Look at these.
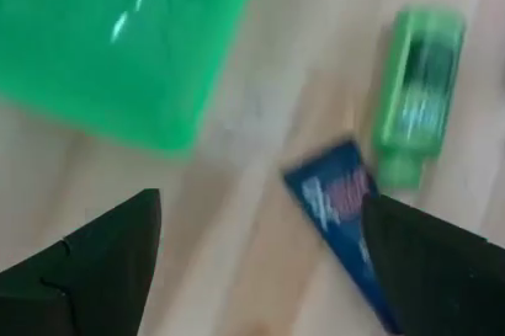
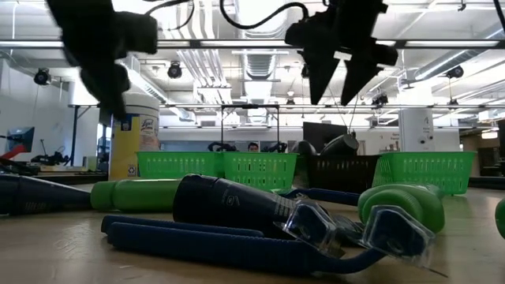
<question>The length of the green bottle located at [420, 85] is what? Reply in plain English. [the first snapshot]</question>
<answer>The real-world length of the green bottle located at [420, 85] comes to approximately 9.9 centimeters.</answer>
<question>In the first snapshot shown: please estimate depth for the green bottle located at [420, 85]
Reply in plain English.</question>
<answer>The image puts the green bottle located at [420, 85] at a depth of 20.4 centimeters.</answer>
